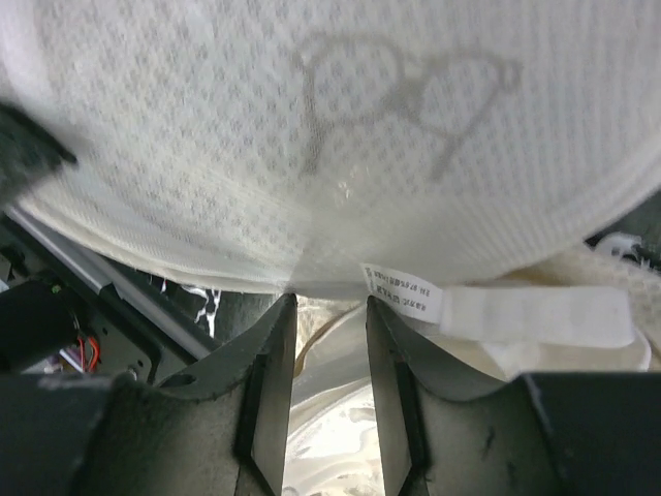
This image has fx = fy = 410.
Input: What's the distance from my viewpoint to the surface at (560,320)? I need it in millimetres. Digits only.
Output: 146
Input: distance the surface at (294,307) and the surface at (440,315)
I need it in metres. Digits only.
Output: 0.063
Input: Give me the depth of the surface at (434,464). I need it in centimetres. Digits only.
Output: 6.1
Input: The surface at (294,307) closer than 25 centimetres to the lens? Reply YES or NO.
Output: YES
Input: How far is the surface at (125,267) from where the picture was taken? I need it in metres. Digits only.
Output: 0.306
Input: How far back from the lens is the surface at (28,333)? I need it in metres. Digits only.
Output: 0.290
